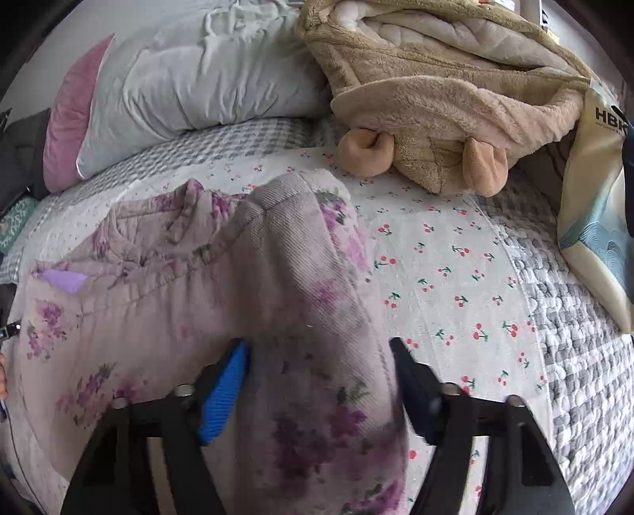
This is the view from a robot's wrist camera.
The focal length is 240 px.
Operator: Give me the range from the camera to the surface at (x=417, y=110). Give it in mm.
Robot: ~199 millimeters.
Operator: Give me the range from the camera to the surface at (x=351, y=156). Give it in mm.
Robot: ~273 millimeters.
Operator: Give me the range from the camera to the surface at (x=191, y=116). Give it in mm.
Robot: ~433 millimeters.
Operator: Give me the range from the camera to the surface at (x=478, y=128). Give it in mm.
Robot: ~181 millimeters.
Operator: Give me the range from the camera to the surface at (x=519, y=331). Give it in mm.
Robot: ~152 millimeters.
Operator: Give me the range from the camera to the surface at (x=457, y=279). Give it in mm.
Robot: ~185 millimeters.
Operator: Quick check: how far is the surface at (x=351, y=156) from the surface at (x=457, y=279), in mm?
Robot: ~191 millimeters.
